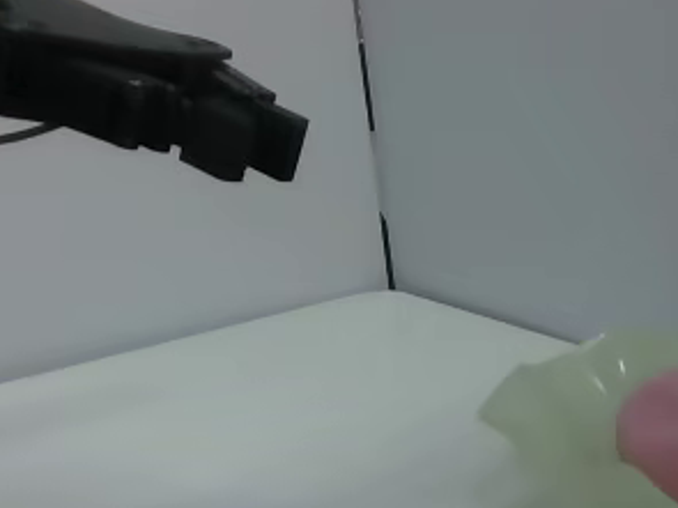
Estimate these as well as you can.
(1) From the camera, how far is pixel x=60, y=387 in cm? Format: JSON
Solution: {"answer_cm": 89.9}
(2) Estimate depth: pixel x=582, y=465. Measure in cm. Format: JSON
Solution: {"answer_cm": 58.2}
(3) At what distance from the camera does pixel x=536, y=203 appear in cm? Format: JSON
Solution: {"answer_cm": 85.3}
